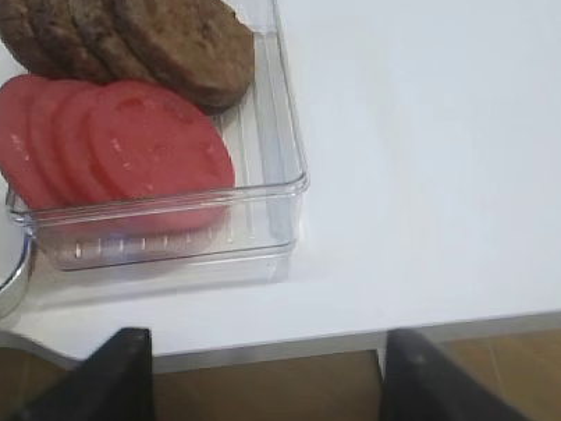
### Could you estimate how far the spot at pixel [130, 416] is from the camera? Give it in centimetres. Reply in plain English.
From where the picture was taken, the spot at pixel [130, 416] is about 10.2 cm away.

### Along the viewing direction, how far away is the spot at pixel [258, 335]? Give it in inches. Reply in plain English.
The spot at pixel [258, 335] sits 12.1 in from the camera.

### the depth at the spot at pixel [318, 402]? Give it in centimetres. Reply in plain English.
Measured from the camera, the spot at pixel [318, 402] is 113.4 cm away.

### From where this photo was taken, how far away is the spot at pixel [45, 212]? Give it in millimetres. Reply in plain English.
Seen from the camera, the spot at pixel [45, 212] lies at a depth of 293 mm.

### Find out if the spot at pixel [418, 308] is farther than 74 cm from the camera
no

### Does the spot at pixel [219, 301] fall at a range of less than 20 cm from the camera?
no

